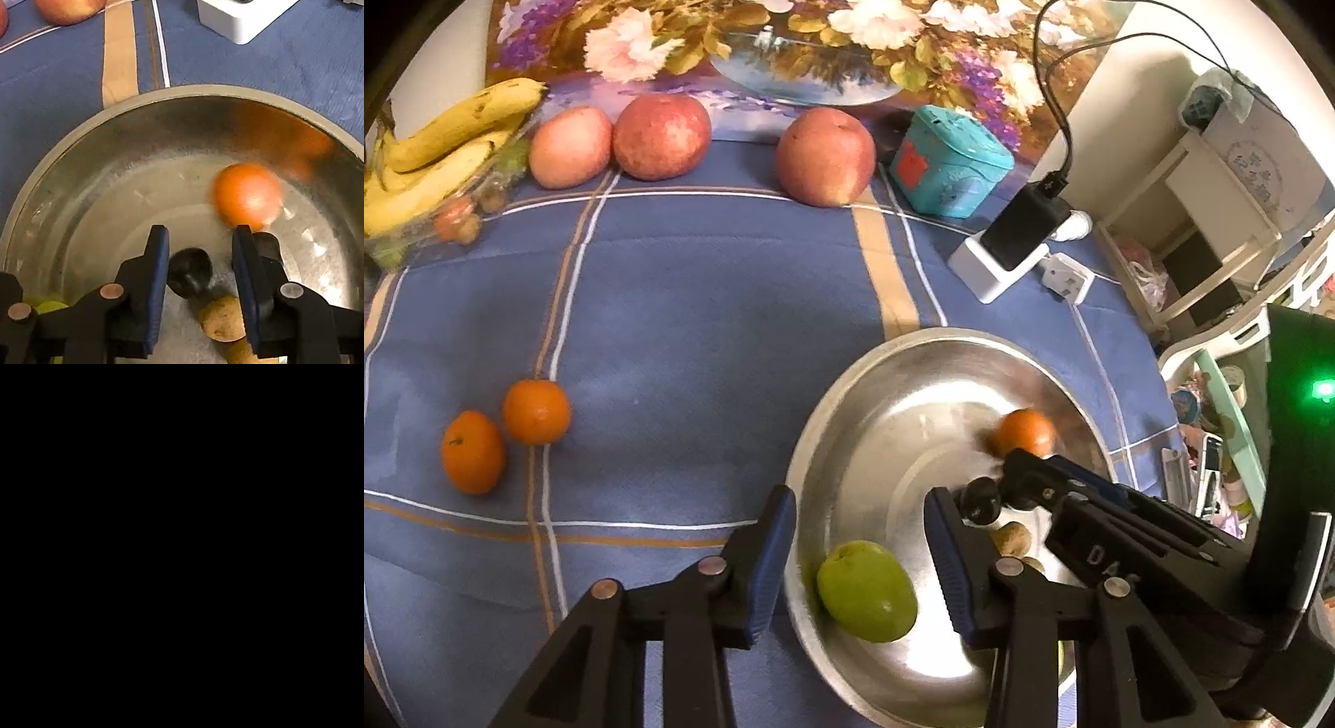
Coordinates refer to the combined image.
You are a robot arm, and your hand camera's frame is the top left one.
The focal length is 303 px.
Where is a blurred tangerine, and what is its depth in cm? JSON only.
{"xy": [247, 195], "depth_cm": 15.7}
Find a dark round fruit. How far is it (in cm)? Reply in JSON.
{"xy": [190, 272], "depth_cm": 13.9}
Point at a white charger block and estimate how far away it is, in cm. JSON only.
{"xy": [249, 10], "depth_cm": 19.3}
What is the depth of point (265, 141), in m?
0.168
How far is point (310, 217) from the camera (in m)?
0.161
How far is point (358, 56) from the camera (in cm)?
19.8
